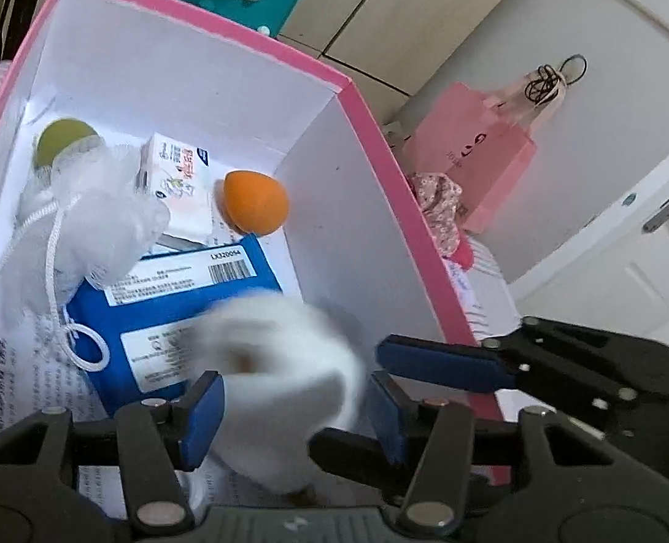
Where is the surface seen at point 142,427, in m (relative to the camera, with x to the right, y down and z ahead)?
(-0.039, 0.032, 0.085)

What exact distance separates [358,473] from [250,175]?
212 mm

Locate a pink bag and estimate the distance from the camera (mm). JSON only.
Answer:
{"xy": [472, 154], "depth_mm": 997}

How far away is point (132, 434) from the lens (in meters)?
0.08

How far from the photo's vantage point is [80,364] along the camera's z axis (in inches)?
6.62

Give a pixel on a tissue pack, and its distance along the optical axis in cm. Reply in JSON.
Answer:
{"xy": [180, 181], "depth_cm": 25.9}

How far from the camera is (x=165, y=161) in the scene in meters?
0.26

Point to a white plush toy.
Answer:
(282,387)

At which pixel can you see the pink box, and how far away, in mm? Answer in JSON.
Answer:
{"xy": [349, 92], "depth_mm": 291}

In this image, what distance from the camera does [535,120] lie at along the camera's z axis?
92.4 cm

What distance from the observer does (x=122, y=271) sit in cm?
19.2

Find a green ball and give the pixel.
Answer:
[64,142]

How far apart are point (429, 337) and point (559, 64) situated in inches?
39.52

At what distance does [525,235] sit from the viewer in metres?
0.94

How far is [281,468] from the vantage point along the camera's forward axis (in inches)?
7.03

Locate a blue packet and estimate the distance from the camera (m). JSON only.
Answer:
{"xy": [171, 313], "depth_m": 0.211}

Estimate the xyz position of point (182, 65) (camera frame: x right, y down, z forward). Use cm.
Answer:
(-9.0, -12.6, 24.7)

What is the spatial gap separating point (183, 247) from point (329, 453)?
0.15 m

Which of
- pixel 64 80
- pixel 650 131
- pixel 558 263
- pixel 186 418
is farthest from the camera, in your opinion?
pixel 558 263

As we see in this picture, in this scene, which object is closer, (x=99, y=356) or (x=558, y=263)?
(x=99, y=356)

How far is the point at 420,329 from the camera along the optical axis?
21.9 centimetres

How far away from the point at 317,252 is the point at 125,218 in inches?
5.32

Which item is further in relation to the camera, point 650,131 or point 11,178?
point 650,131
